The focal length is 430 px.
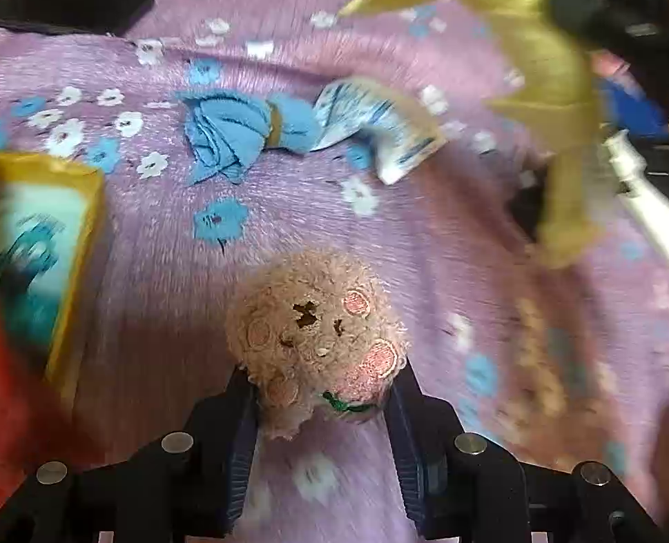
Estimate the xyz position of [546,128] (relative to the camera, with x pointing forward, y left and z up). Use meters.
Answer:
(0.145, -0.083, 0.055)

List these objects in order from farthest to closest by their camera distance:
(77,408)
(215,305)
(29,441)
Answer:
(215,305) > (77,408) > (29,441)

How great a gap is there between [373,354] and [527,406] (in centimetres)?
14.1

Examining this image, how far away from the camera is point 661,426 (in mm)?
219

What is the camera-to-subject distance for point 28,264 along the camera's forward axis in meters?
0.13

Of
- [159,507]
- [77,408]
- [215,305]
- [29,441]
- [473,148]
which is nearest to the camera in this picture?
[159,507]

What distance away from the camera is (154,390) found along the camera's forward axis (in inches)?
6.15

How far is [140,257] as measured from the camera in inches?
7.13

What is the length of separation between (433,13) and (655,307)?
14.35 inches

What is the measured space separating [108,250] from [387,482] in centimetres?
16.1

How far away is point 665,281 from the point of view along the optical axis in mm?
293

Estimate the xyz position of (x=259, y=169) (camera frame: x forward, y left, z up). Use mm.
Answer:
(222, 40, 55)

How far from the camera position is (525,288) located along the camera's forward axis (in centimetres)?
23.8

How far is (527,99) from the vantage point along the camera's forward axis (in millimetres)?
144

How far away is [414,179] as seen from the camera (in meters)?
0.25

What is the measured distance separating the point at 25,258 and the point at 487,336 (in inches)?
8.64

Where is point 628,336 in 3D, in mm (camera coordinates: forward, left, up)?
(247, -208, -47)

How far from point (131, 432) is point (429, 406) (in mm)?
119

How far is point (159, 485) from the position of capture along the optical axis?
0.214 feet

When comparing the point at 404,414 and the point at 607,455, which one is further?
the point at 607,455

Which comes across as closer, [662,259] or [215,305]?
[215,305]

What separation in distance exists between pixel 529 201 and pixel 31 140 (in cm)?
30.9
